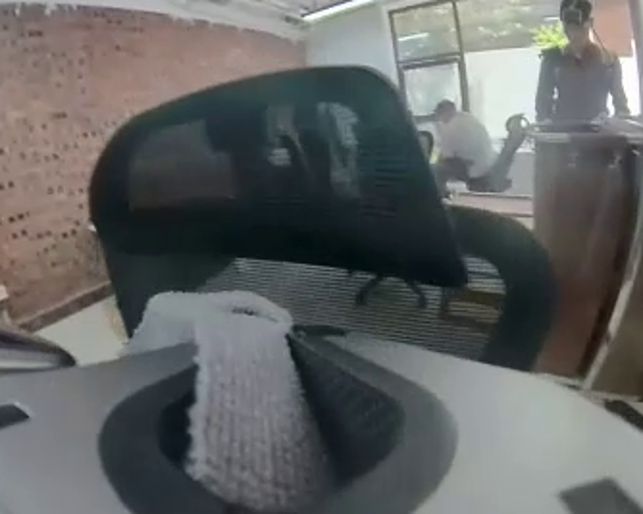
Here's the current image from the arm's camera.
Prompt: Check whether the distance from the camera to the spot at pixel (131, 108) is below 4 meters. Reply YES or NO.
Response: YES.

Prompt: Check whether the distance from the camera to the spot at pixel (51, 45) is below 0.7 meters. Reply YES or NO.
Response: NO.

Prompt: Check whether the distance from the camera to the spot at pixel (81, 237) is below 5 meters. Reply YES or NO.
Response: YES.

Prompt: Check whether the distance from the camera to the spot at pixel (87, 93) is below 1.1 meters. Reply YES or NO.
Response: NO.

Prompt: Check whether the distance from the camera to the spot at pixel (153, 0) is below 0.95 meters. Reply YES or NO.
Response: NO.

